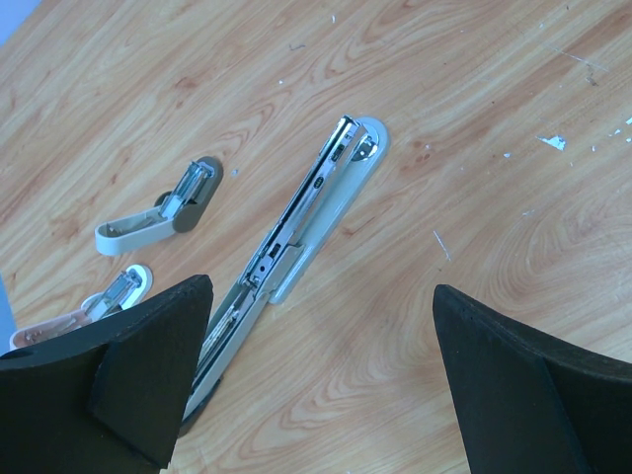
The camera sees the spot at column 451, row 331 at a depth of 12.7 centimetres.
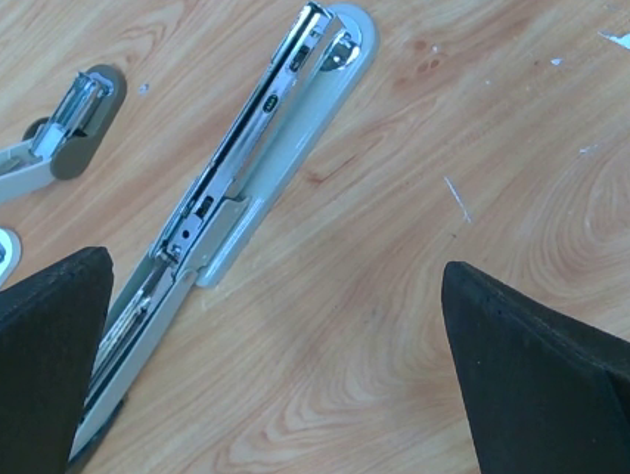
The camera sees the spot at column 81, row 445 at a depth of 29.1 centimetres.
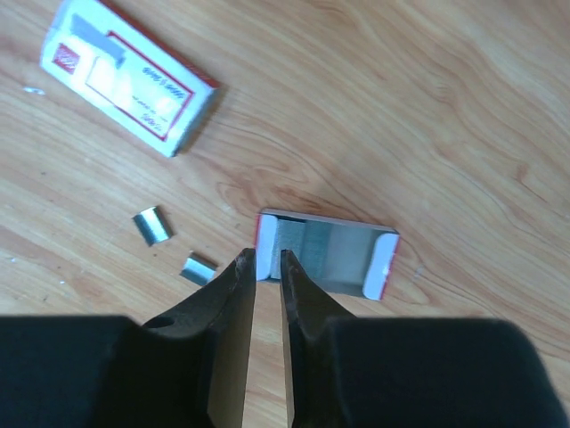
The camera sees the spot at column 379, row 182 at a depth of 17.0 centimetres.
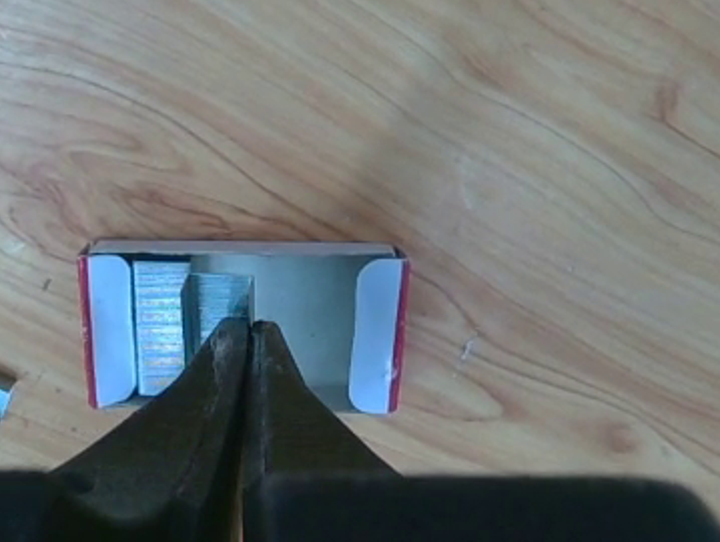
The camera sees the spot at column 716, row 31 at a depth of 16.5 centimetres.
